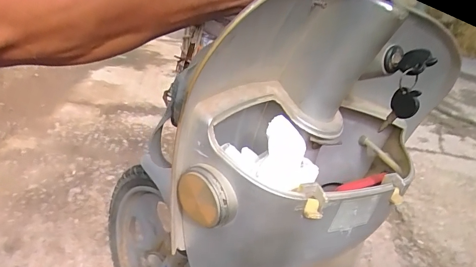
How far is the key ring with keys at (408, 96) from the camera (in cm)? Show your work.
Edges: (414, 49), (381, 131)
Actual size ≈ 8.9 cm
Size in the image = √((414 − 381)² + (131 − 49)²) = 88 px
Focal length ≈ 360 px
Depth = focal length × actual size / size in the image = 360 × 8.9 / 88 = 36.4 cm
